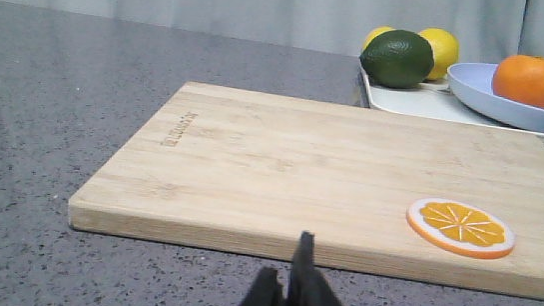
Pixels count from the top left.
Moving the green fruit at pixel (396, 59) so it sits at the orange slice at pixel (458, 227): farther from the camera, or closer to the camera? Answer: closer
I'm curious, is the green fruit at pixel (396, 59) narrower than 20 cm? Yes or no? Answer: yes
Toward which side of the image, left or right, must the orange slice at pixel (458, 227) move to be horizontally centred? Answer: left
